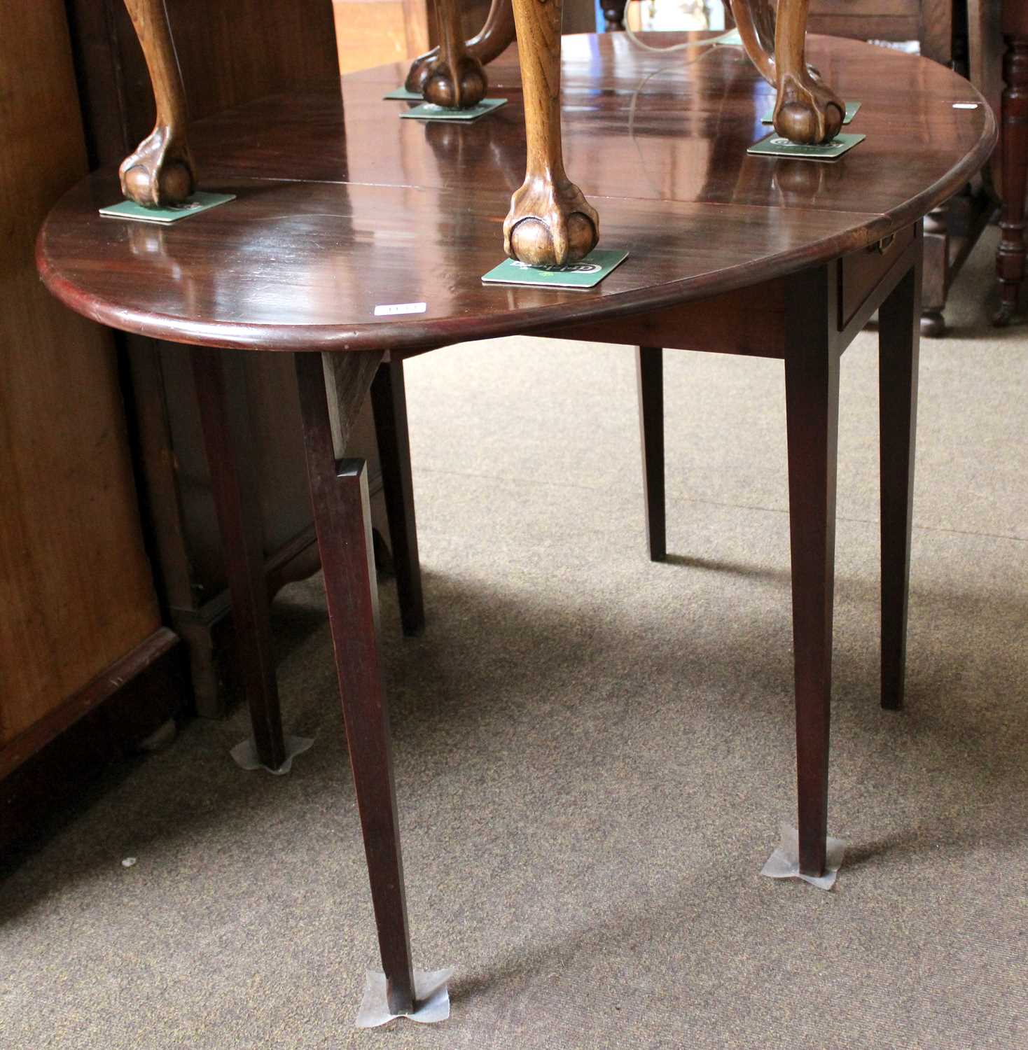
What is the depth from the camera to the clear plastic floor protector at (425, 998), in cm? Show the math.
Edge pixels: (361, 1001), (449, 998)
Actual span parallel to the image plane ≈ 8.5 cm
Span in the image = √((449 − 361)² + (1001 − 998)²) = 88 px
Focal length ≈ 1280 px
Distance = focal length × actual span ÷ span in the image = 1280 × 8.5 ÷ 88 = 123.6 cm
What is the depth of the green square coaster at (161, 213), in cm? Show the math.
Edge pixels: (100, 215), (234, 199)
Actual span parallel to the image plane ≈ 12.2 cm
Span in the image = √((234 − 100)² + (215 − 199)²) = 135 px
Distance = focal length × actual span ÷ span in the image = 1280 × 12.2 ÷ 135 = 115.7 cm
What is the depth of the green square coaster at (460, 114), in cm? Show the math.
Edge pixels: (401, 112), (502, 106)
Actual span parallel to the image plane ≈ 11.8 cm
Span in the image = √((502 − 401)² + (112 − 106)²) = 101 px
Distance = focal length × actual span ÷ span in the image = 1280 × 11.8 ÷ 101 = 149.5 cm
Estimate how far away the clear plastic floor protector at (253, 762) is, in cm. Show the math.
Edge pixels: (229, 751), (313, 745)
Actual span parallel to the image plane ≈ 10.4 cm
Span in the image = √((313 − 229)² + (751 − 745)²) = 84 px
Distance = focal length × actual span ÷ span in the image = 1280 × 10.4 ÷ 84 = 158.5 cm
